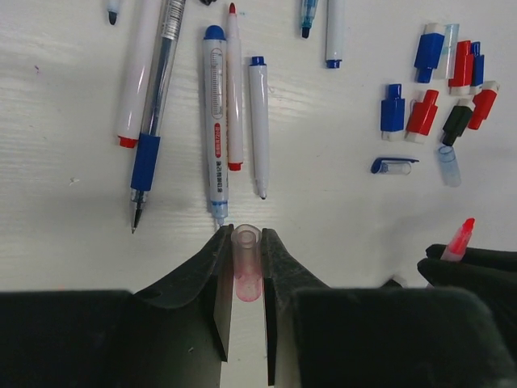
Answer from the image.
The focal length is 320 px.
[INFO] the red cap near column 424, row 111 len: 0.033 meters
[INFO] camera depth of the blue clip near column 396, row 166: 0.251 meters
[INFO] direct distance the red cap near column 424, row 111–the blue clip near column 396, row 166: 0.045 meters
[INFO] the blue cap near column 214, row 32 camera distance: 0.157 meters
